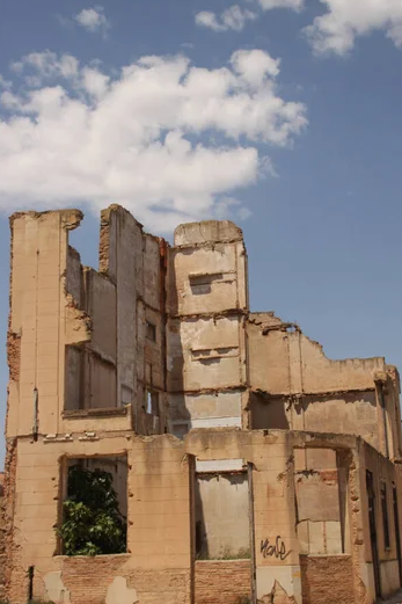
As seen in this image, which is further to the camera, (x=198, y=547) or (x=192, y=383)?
(x=192, y=383)

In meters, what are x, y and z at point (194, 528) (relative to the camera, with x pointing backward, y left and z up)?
(-20.40, 0.17, -5.46)

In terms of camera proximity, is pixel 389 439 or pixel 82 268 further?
pixel 389 439

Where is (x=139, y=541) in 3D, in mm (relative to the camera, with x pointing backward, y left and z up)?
(-20233, 1472, -5747)

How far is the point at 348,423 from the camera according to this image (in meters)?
30.5

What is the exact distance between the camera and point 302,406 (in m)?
31.2

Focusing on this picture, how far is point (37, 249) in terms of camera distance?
78.0 ft

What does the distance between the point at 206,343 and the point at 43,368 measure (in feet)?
31.3

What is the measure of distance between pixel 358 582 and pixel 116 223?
44.5 feet

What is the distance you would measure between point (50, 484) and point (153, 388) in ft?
28.3

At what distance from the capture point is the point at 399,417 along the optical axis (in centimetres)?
3176

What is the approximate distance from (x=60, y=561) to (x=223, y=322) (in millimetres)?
12722

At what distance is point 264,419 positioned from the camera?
3132 centimetres

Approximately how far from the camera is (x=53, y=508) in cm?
2121

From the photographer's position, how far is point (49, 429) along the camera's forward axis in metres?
22.1

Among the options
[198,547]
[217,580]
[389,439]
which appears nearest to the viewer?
[217,580]

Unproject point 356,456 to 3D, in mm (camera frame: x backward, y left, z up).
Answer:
(-21334, -3923, -3894)

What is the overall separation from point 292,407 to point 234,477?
20.3 feet

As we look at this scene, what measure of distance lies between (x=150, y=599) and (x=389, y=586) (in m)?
7.75

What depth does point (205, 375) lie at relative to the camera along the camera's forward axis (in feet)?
101

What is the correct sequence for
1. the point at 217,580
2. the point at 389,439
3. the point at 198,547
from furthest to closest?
the point at 389,439 > the point at 198,547 > the point at 217,580

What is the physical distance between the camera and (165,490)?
20417mm

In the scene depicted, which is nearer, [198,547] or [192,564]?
[192,564]
